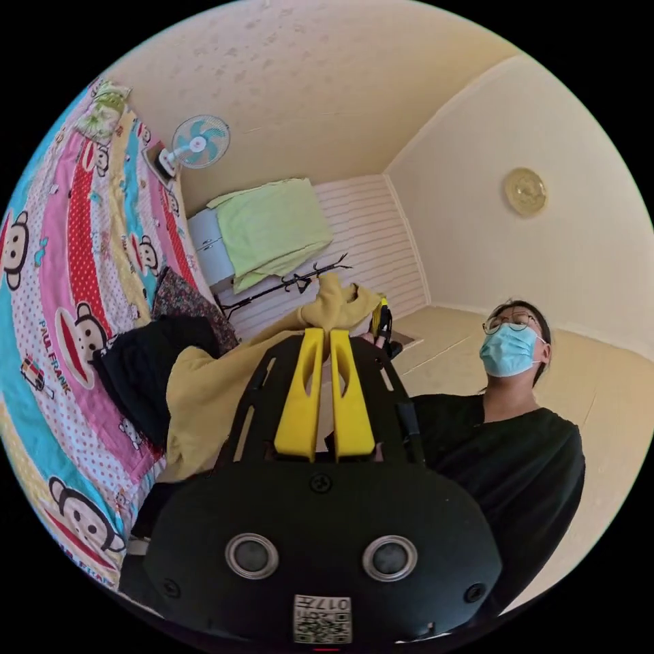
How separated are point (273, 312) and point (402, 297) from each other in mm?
1834

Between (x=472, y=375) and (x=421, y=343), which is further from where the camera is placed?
(x=421, y=343)

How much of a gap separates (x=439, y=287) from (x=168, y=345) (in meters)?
2.870

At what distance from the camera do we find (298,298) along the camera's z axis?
7.507 ft

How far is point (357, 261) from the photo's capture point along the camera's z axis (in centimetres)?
241.0

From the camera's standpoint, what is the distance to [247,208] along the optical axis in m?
1.604

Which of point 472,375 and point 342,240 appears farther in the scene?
point 342,240

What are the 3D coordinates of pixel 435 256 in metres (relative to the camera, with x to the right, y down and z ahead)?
(1.373, -0.986, 2.140)

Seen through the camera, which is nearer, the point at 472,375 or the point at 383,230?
the point at 472,375

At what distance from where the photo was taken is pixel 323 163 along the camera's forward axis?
1.591 metres

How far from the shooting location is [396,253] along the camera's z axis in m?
2.512

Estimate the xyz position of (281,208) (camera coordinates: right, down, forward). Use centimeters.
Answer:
(-50.2, -132.5, 175.1)

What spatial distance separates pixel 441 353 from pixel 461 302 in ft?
3.584

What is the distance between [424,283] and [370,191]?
5.104 feet

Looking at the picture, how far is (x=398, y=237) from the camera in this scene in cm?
245.6

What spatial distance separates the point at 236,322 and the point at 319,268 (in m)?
1.225

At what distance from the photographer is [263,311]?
2.240m

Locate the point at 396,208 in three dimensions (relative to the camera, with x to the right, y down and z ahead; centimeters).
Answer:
(96.8, -179.1, 233.4)

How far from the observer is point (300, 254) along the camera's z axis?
6.571 ft

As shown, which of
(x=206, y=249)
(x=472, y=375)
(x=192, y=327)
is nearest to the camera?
(x=192, y=327)

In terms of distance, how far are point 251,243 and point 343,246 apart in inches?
45.61

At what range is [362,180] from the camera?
2137 mm

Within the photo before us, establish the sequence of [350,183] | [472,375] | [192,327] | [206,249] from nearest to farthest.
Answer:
1. [192,327]
2. [472,375]
3. [206,249]
4. [350,183]
